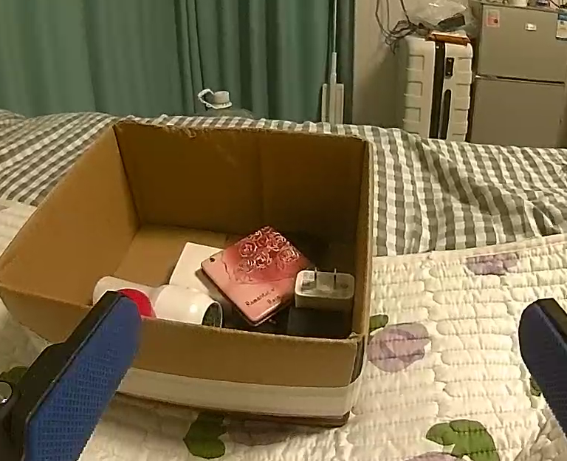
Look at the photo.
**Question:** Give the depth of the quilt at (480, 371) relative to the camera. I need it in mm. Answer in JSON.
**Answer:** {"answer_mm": 279}

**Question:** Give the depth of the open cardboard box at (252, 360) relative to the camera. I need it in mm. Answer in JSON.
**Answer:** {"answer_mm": 220}

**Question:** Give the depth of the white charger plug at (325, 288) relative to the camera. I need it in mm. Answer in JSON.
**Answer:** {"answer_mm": 299}

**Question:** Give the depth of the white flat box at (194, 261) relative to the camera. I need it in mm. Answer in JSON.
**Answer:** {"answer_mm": 349}

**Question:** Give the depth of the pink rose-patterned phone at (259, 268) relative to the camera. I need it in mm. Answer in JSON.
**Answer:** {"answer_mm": 336}

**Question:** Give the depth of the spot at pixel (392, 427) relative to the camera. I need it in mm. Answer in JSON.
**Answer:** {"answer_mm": 257}

